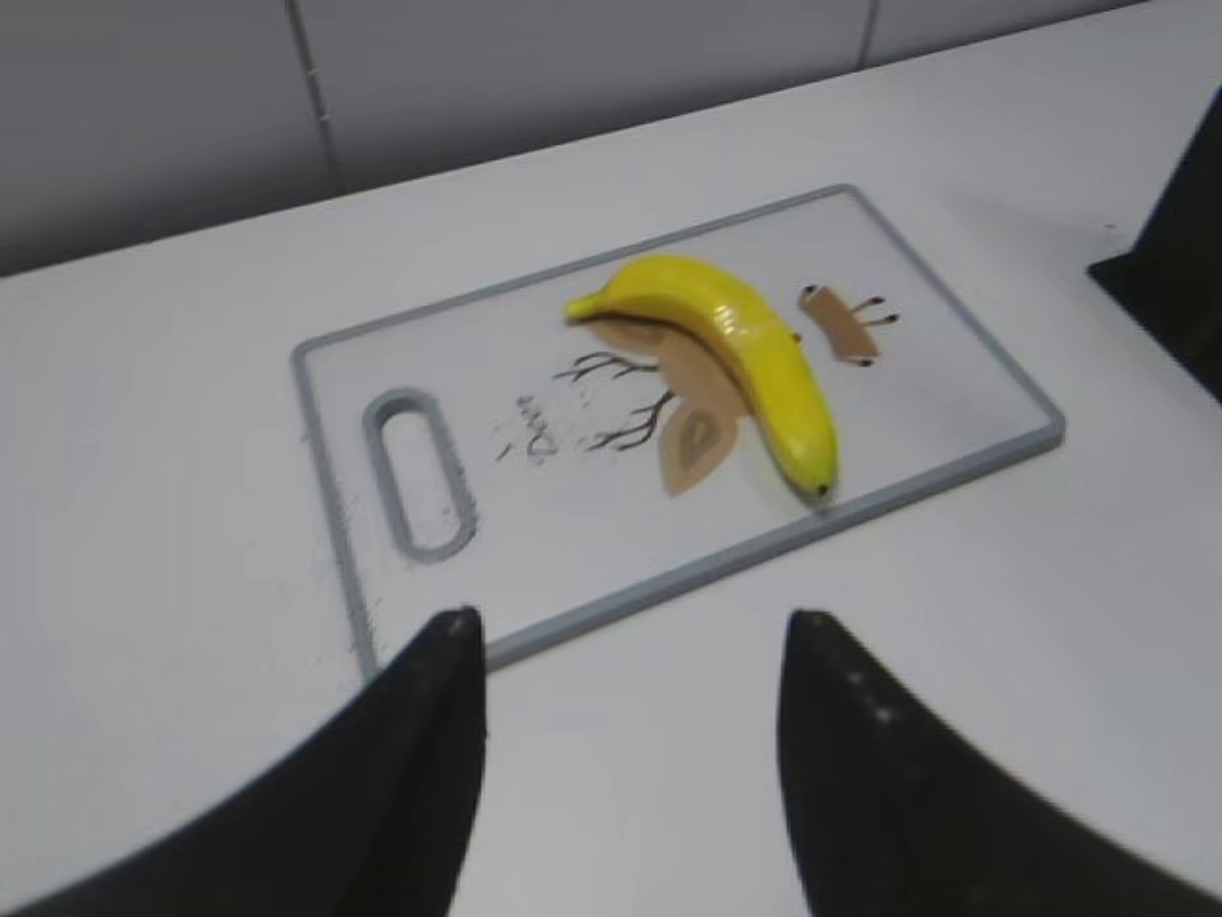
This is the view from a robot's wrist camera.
The length of the cutting board is about 14 in.
From the look of it, the cutting board is 18 in from the camera.
From the viewpoint of this photo, the banana is 19 in away.
